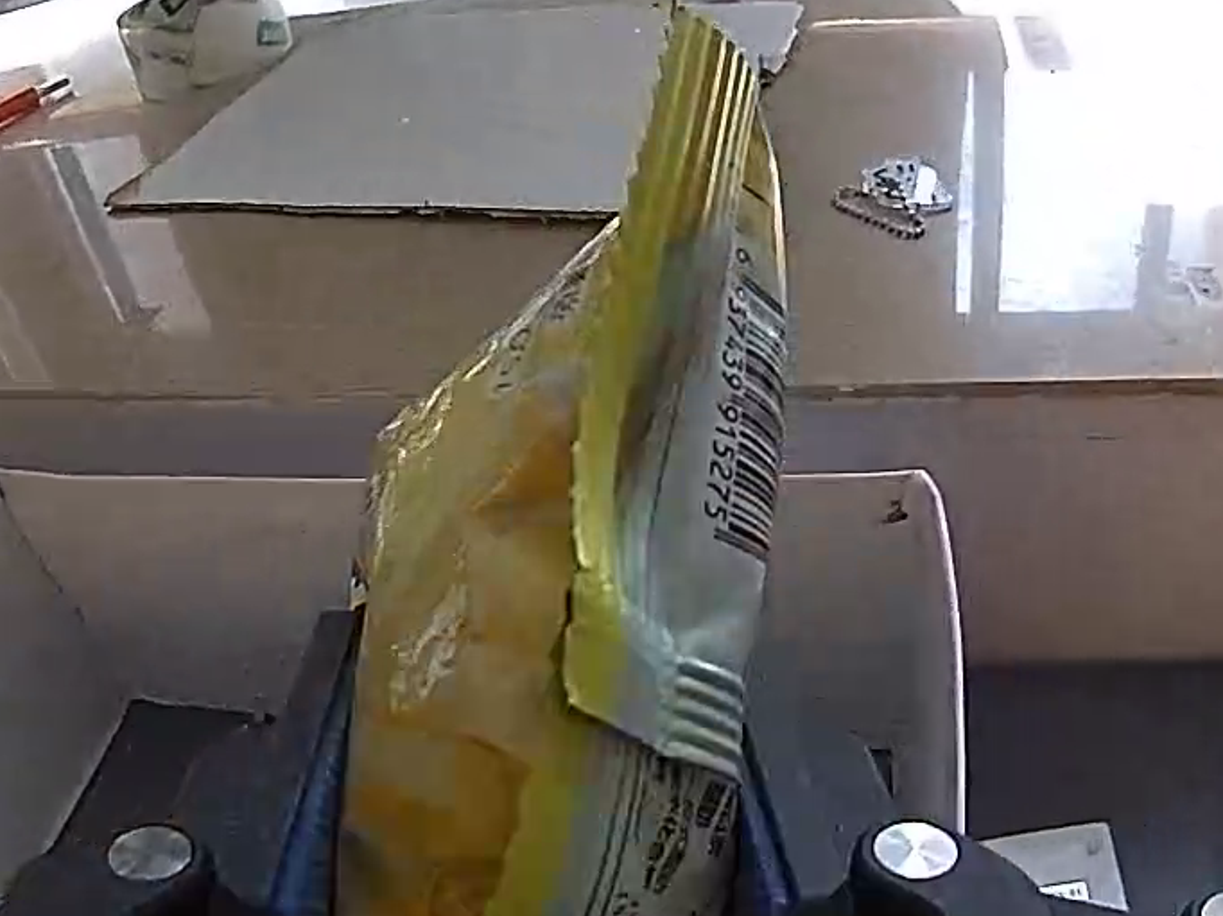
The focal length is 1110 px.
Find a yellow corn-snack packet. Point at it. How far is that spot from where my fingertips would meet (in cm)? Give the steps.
Where the fingertips would meet: at (530, 666), depth ≈ 12.9 cm
Yellow corn-snack packet: at (565, 542), depth ≈ 9.1 cm
Forward = object depth - fingertip depth = 9.1 - 12.9 = -3.8 cm
Right of the fingertips ≈ 0.3 cm
Down from the fingertips ≈ -2.2 cm
Straight-line distance = √(forward² + right² + down²) = √((-3.8)² + 0.3² + (-2.2)²) = 4.4 cm
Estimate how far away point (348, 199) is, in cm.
42.2
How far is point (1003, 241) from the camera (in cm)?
32.3
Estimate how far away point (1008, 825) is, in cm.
28.8
